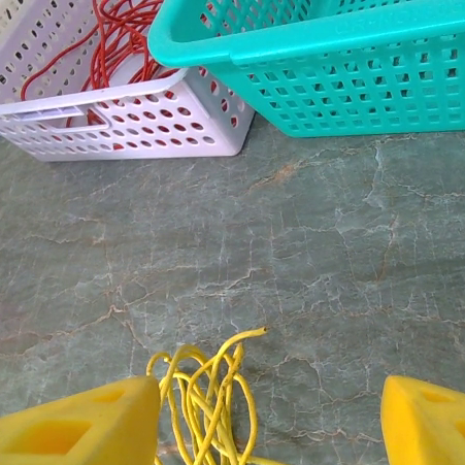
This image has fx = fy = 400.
### Estimate how much forward motion is left before the fingertips draw even with the white basket @ 181,113.
a) 20.0 cm
b) 9.2 cm
a

### Estimate how much forward motion is left before the fingertips draw even with the green basket @ 326,67.
a) 30.7 cm
b) 67.2 cm
c) 14.0 cm
c

### Which way should you move, and how far in each direction, so you point directly at the green basket @ 326,67?
a) right by 2.6 cm / up by 6.4 cm
b) left by 2.6 cm / down by 6.4 cm
c) right by 2.6 cm / down by 6.4 cm
d) left by 2.6 cm / up by 6.4 cm
a

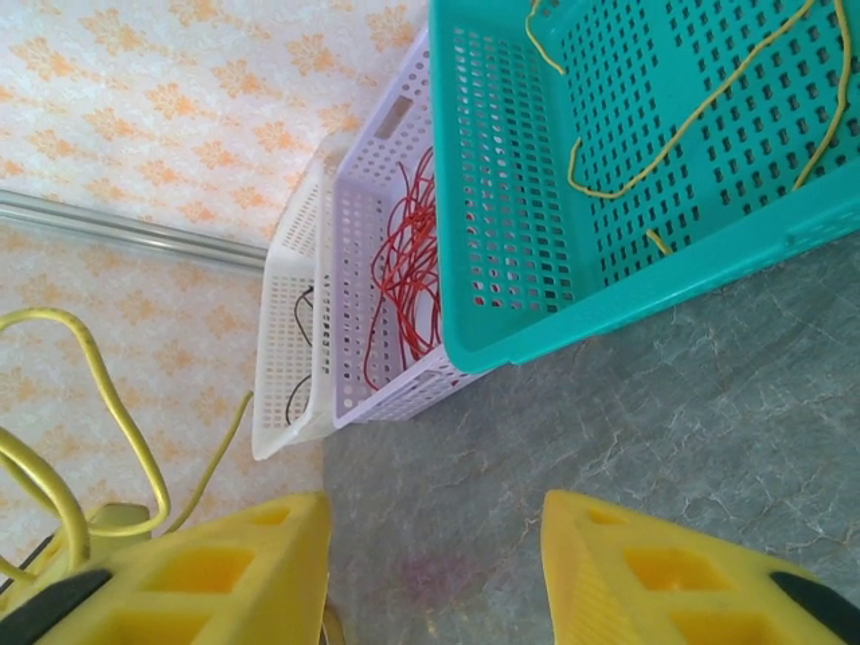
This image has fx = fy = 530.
### Estimate how much forward motion is left before the fingertips draw even with the teal basket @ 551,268.
a) 28.0 cm
b) 118.9 cm
c) 13.6 cm
d) 57.7 cm
a

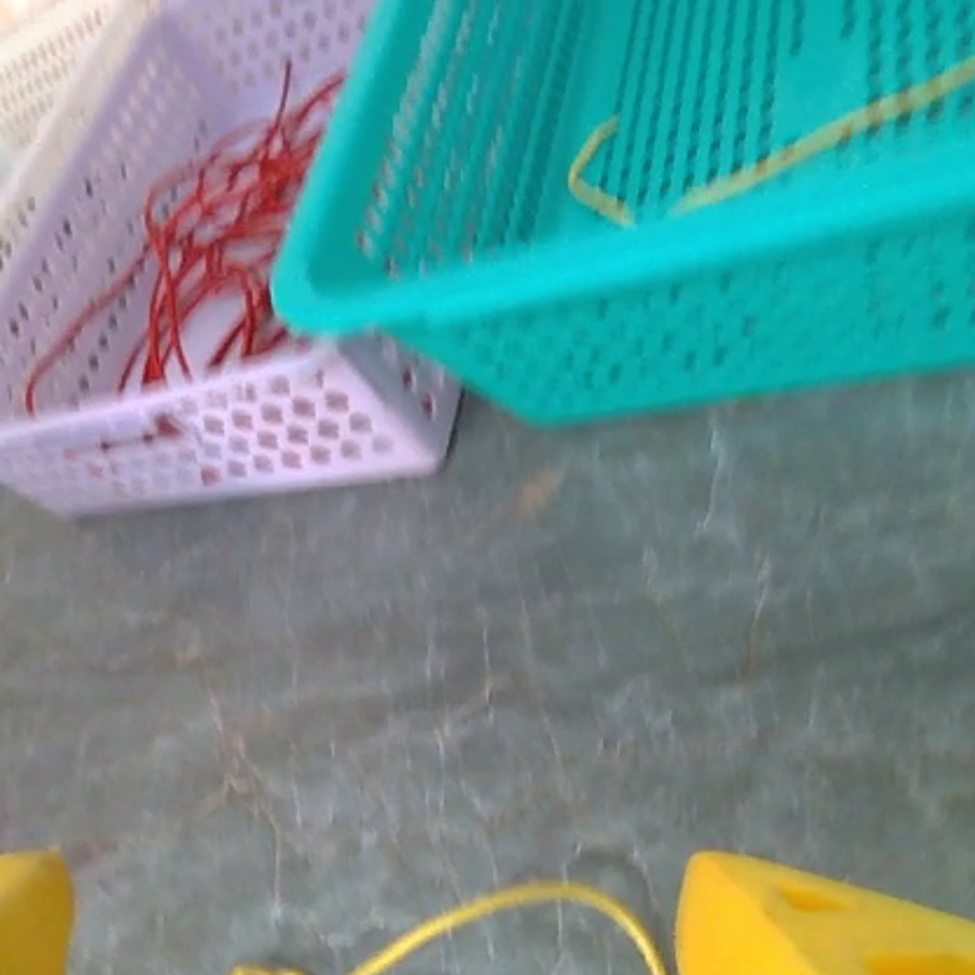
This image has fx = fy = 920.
### Estimate how much forward motion is left before the fingertips draw even with the teal basket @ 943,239.
a) 4.8 cm
b) 8.2 cm
c) 14.0 cm
c

